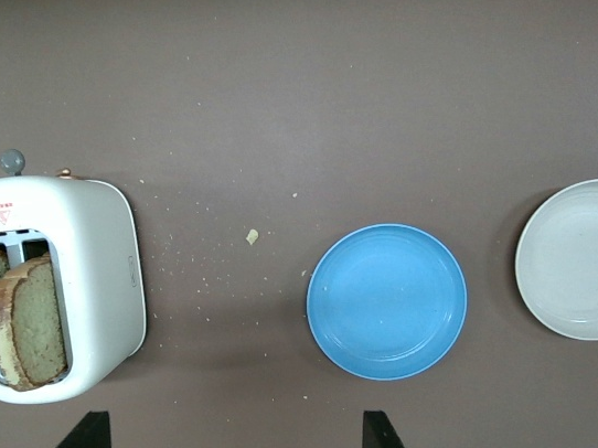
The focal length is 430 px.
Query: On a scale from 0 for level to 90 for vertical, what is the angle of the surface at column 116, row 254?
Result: 90°
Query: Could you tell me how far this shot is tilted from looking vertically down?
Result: 3°
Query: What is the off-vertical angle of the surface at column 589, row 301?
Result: 75°
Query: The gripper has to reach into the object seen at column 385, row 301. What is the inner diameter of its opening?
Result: 18.9 cm
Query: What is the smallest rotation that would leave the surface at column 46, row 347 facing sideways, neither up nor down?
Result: 1°
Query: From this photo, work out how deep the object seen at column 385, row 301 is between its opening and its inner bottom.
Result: 1.6 cm
